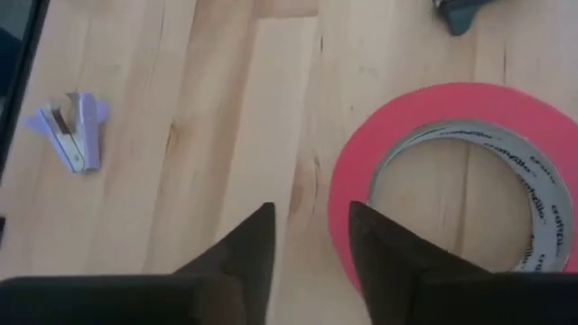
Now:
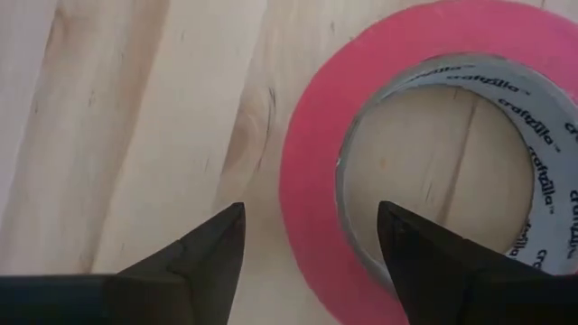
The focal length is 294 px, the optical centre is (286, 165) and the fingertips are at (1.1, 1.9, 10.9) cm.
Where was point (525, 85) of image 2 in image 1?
[494, 134]
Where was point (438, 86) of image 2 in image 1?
[436, 139]
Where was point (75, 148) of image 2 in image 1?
[186, 214]
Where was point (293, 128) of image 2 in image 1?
[334, 181]
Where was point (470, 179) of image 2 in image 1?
[476, 204]
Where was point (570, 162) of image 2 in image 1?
[544, 183]
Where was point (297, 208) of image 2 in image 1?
[343, 234]
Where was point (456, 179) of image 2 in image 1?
[465, 205]
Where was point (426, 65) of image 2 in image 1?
[419, 131]
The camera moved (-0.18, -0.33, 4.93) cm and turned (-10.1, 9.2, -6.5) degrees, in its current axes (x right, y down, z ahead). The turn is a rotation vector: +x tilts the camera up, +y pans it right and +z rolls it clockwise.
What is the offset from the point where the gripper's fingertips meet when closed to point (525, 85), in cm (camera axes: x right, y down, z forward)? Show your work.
In image 1: (494, 134)
Lens distortion: small
Without the rotation = (494, 134) rotated by (10.1, -9.2, 6.5) degrees = (439, 106)
Parallax in x = 439 - 525 = -86 px
Pixels from centre = 439 - 286 = 153 px
Depth = (focal length · move right - pixels from centre · move ahead) / parallax = (294 · (-0.18) - 153 · 4.93) / (-86) = (-52.92 - 754.29) / (-86) = -807.21 / (-86) = 9.4 cm
Right of the camera = (x - centre x) · depth / focal length = (525 - 286) · 9.4 / 294 = 7.6 cm
Down from the camera = (y - centre y) · depth / focal length = (85 - 165) · 9.4 / 294 = -2.6 cm
Offset = (right, down, depth) - fingertips = (7.6, -2.6, 9.4) - (1.1, 1.9, 10.9) = (6.5, -4.5, -1.5) cm
Between the fingers? no
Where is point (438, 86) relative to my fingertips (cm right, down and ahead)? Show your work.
In image 1: (436, 139)
Lens distortion: small
Without the rotation = (436, 139) rotated by (10.1, -9.2, 6.5) degrees = (388, 103)
Parallax in x = 388 - 438 = -50 px
Pixels from centre = 388 - 286 = 102 px
Depth = (focal length · move right - pixels from centre · move ahead) / parallax = (294 · (-0.18) - 102 · 4.93) / (-50) = (-52.92 - 502.86) / (-50) = -555.78 / (-50) = 11.1 cm
Right of the camera = (x - centre x) · depth / focal length = (438 - 286) · 11.1 / 294 = 5.7 cm
Down from the camera = (y - centre y) · depth / focal length = (86 - 165) · 11.1 / 294 = -3.0 cm
Offset = (right, down, depth) - fingertips = (5.7, -3.0, 11.1) - (1.1, 1.9, 10.9) = (4.6, -4.9, 0.2) cm
Between the fingers? no
